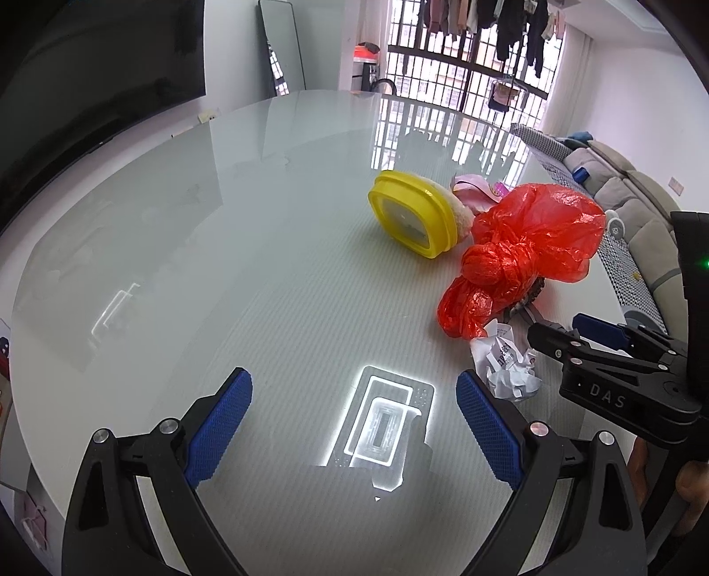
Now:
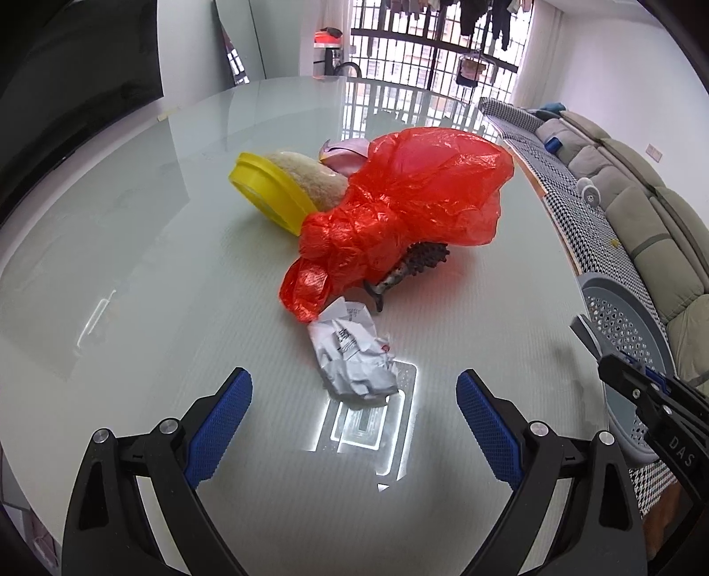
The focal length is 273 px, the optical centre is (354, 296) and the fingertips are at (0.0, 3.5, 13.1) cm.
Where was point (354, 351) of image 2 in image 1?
[512, 363]
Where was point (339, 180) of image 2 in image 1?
[468, 213]
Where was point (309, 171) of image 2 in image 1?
[450, 201]
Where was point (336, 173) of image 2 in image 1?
[464, 206]
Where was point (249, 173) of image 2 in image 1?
[405, 192]
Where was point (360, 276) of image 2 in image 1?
[512, 303]
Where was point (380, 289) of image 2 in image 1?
[511, 313]
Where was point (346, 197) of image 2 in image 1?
[495, 233]
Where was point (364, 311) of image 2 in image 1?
[510, 331]
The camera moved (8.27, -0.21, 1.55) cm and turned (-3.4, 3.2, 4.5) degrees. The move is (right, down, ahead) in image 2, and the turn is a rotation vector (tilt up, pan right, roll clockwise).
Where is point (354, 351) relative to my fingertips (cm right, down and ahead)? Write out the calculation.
Same point in image 1: (512, 363)
Lens distortion: too large to triangulate
Estimated depth: about 12.2 cm
Right of the camera = (x - centre x) * depth / focal length = (354 - 354) * 12.2 / 273 = 0.0 cm
Down from the camera = (y - centre y) * depth / focal length = (351 - 296) * 12.2 / 273 = 2.5 cm
From the fingertips = (right, down, depth) - fingertips = (0.0, 2.5, 12.2) - (0.0, 3.5, 13.1) = (0.0, -1.0, -0.9) cm
Is that point where the fingertips would close? maybe
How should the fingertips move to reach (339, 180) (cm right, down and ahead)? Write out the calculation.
Same point in image 1: (468, 213)
Lens distortion: too large to triangulate
Estimated depth: about 17.3 cm
Right of the camera: about -1.1 cm
Down from the camera: about -7.8 cm
From the fingertips = (right, down, depth) - fingertips = (-1.1, -7.8, 17.3) - (0.0, 3.5, 13.1) = (-1.1, -11.3, 4.2) cm
Is that point where the fingertips would close? no
